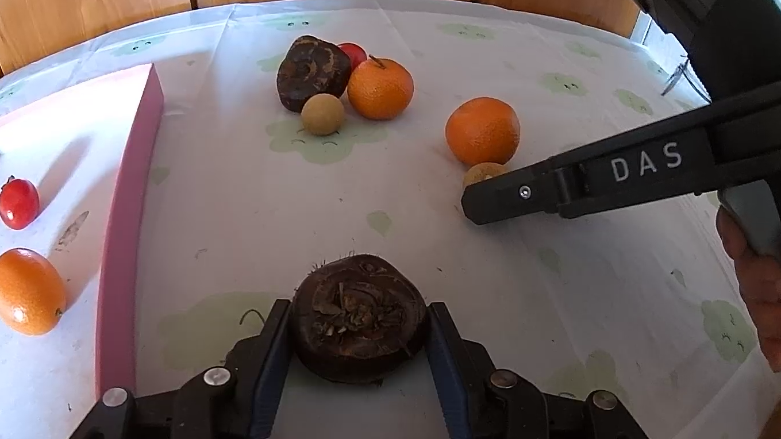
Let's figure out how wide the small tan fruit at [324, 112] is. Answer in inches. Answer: About 1.0 inches across.
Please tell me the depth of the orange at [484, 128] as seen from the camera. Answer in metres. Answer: I'd say 0.169 metres.
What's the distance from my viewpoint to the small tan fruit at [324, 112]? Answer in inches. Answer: Roughly 7.4 inches.
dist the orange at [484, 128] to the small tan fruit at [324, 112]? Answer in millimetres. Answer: approx 86 millimetres
